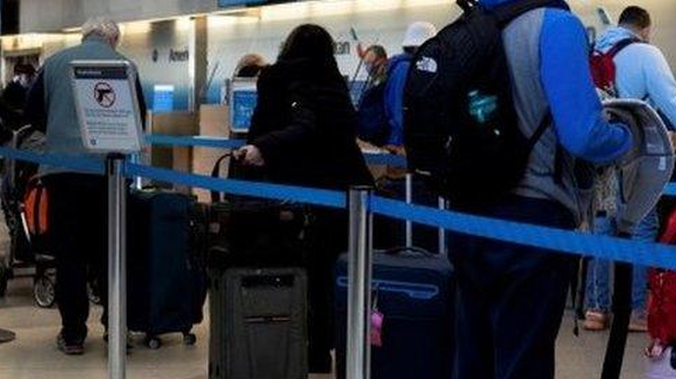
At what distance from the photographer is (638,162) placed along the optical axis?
146 inches

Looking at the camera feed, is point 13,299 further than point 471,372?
Yes

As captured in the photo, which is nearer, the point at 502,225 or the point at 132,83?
the point at 502,225

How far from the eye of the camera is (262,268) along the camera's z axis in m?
5.66

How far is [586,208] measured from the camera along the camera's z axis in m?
3.74

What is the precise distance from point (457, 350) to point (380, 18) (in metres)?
8.63

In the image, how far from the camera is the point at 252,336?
5628 mm

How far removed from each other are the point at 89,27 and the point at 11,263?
2.45m

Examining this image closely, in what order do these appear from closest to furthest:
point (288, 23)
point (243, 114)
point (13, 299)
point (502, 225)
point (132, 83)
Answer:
point (502, 225)
point (132, 83)
point (13, 299)
point (243, 114)
point (288, 23)

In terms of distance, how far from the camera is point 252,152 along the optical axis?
5.90 m

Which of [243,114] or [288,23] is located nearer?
[243,114]

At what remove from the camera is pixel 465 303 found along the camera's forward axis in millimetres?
3721

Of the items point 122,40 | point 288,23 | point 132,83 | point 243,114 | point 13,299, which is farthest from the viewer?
point 122,40

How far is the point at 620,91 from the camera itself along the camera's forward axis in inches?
261

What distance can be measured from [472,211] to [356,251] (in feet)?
1.10

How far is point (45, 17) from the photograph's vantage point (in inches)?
754

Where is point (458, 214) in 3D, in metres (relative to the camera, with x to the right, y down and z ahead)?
(0.29, 0.06, 3.45)

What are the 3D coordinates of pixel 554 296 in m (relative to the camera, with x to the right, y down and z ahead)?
(0.53, 0.26, 3.55)

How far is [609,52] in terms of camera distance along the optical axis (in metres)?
6.72

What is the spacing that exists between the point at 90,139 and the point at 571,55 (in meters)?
2.64

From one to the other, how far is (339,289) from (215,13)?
33.0 feet

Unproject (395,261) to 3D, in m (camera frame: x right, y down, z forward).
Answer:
(0.18, 0.22, 4.41)

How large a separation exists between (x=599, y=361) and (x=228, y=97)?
5.70 m
